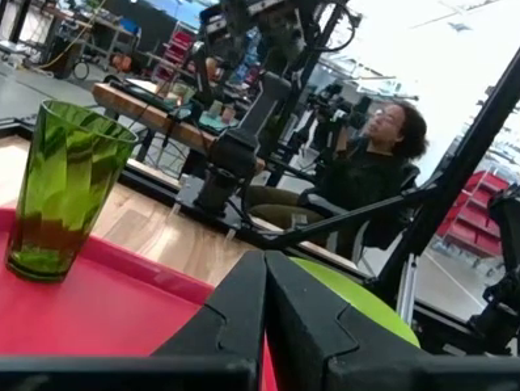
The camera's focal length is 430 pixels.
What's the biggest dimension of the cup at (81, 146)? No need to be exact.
Looks like 17 cm.
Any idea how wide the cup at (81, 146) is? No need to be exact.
roughly 7 cm
